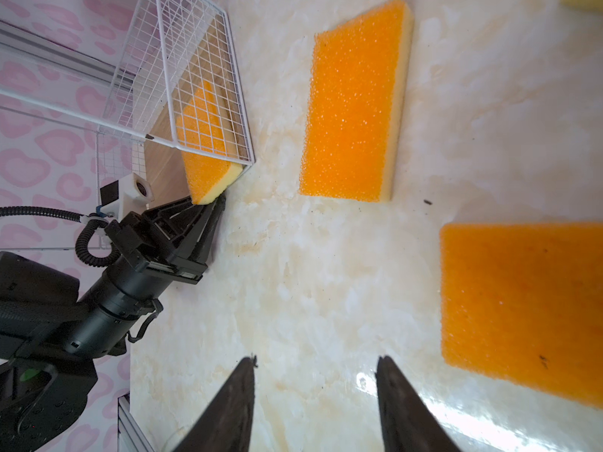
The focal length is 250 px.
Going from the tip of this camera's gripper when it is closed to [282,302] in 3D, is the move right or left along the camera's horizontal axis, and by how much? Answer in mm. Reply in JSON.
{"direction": "left", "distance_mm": 22}

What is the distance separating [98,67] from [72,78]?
0.057 meters

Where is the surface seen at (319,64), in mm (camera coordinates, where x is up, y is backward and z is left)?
(114, -192, -14)

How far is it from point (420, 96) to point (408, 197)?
0.061m

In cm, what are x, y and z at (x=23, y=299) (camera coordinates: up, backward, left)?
(-5.6, -21.7, 22.6)

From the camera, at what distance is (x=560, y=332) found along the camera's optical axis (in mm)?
100

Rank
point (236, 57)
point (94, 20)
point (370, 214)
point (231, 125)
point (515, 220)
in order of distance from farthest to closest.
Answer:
point (94, 20), point (236, 57), point (231, 125), point (370, 214), point (515, 220)

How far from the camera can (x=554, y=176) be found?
0.115 meters

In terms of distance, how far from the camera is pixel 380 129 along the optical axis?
0.157 metres

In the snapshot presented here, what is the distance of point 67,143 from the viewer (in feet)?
1.932

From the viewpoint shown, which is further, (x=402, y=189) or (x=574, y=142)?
(x=402, y=189)

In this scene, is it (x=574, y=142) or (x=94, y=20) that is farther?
(x=94, y=20)

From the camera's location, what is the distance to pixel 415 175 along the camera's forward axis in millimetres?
161

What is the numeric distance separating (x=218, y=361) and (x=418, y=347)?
260 millimetres

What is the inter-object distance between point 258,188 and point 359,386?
193 millimetres

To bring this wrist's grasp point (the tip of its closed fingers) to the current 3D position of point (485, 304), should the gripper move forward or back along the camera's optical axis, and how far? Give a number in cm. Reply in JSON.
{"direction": "forward", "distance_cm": 2.5}

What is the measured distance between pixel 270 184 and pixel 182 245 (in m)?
0.109

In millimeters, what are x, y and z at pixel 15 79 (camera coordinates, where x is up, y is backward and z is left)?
(274, -535, 569)

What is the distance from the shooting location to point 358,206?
0.621 ft

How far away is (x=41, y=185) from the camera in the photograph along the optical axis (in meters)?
0.560

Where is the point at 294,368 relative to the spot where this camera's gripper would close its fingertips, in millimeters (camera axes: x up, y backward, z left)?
(-71, -137, 10)

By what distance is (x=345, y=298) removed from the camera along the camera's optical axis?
195 millimetres

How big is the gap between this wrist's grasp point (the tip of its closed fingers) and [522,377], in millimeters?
98

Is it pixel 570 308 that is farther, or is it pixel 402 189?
pixel 402 189

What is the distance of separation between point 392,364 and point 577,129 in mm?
130

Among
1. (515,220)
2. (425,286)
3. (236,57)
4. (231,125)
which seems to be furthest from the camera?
(236,57)

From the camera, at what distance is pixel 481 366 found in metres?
0.119
